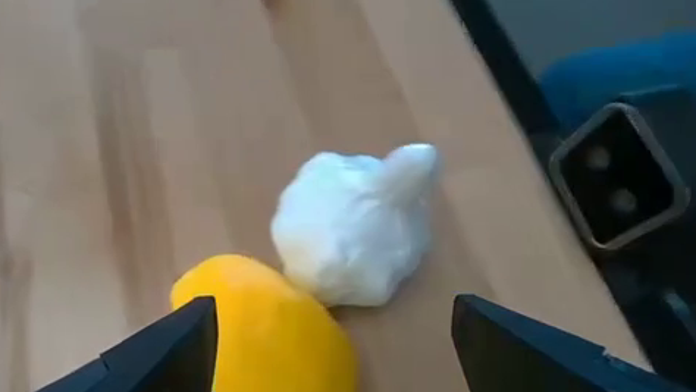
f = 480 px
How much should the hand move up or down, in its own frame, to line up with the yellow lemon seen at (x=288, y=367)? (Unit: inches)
down by 0.9 inches
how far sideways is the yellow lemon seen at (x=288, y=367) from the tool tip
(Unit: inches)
left by 0.4 inches
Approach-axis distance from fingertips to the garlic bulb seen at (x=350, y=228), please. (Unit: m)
0.046 metres
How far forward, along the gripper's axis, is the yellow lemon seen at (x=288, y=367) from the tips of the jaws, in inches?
0.6 inches
